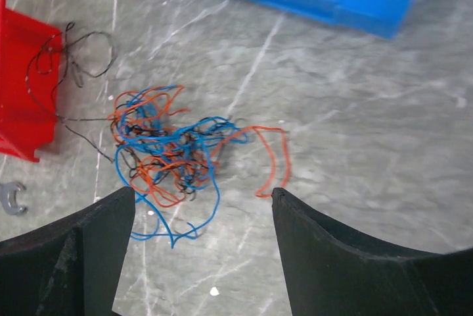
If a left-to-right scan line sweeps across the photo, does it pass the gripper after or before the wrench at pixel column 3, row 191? After.
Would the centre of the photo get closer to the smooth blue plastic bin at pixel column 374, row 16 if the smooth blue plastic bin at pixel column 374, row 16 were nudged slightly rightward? No.
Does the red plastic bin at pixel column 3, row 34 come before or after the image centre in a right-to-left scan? After.
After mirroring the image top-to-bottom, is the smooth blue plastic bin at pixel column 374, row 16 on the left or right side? Right.
